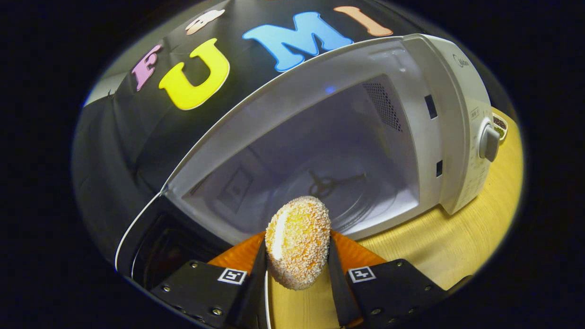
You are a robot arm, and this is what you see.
- Depth estimate for the round crumb-coated croquette located at (x=299, y=242), please. In millimeters, please. Roughly is fine.
= 99
- Looking at this photo, what's the depth of the point at (x=334, y=249) in millimeters? Roughly is fine.
= 93
- Okay, how far behind the point at (x=407, y=112) does the point at (x=176, y=103) sit in millimeters? Roughly is fine.
= 328
